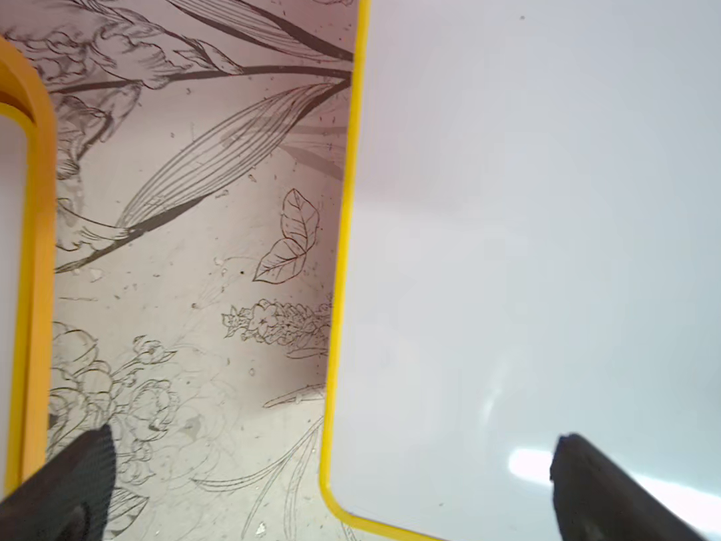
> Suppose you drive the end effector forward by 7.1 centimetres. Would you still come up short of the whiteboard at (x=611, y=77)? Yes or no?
Yes.
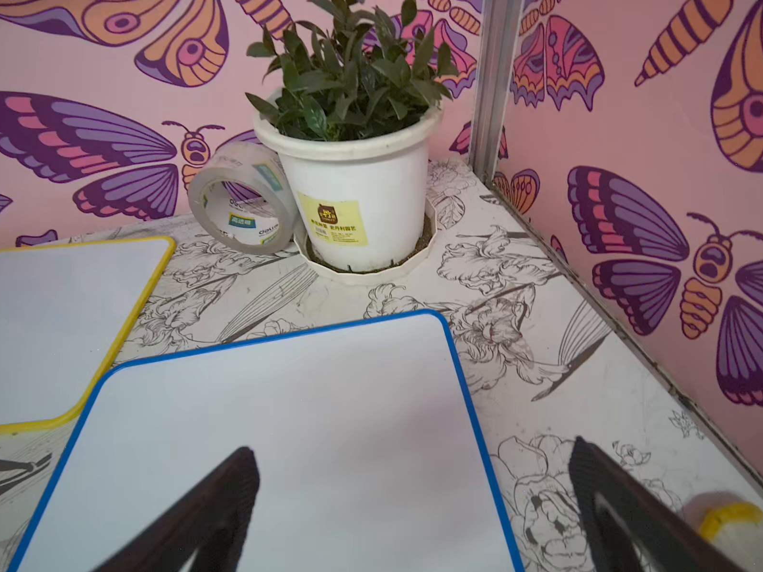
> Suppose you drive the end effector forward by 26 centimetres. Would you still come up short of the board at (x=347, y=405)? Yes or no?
No.
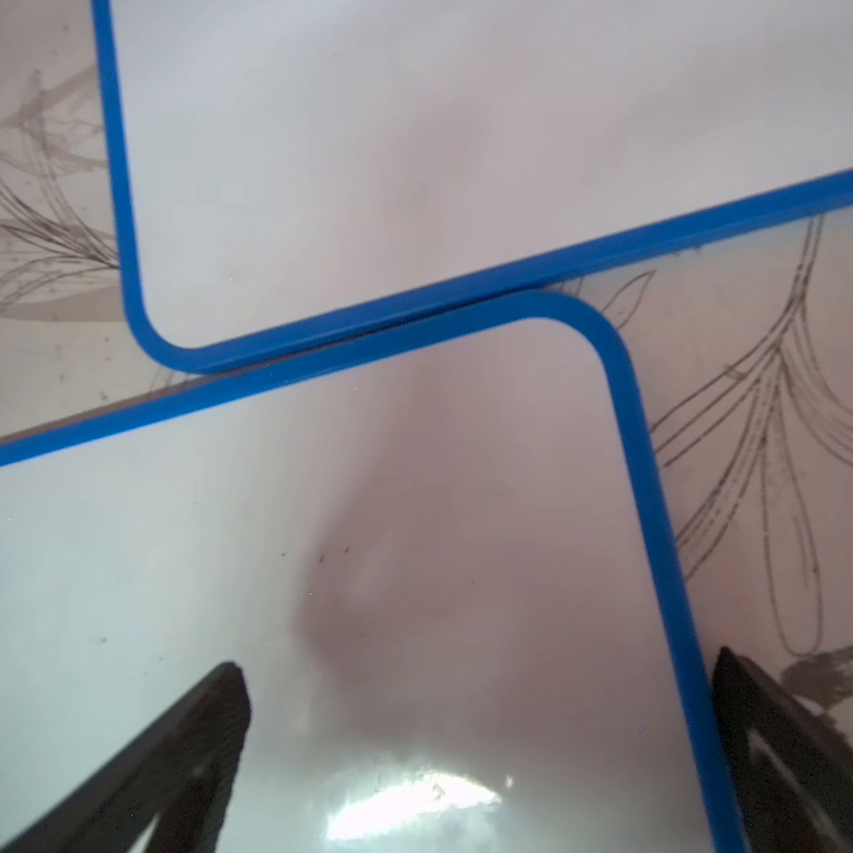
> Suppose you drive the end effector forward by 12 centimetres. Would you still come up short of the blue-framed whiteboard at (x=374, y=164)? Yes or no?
No.
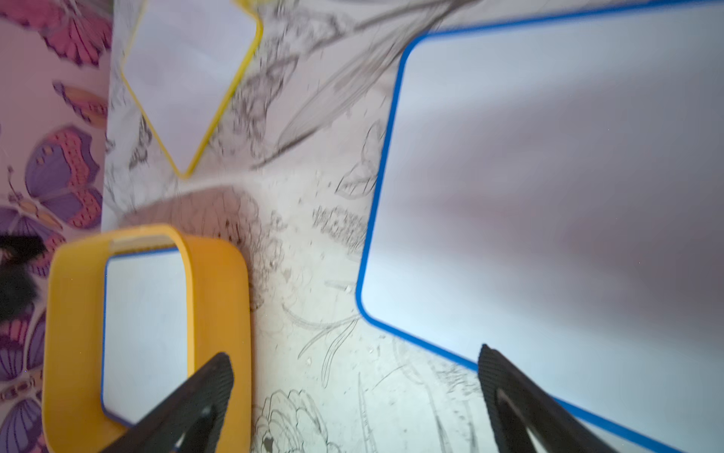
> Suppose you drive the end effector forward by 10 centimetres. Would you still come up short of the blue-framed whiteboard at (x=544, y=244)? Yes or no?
No.
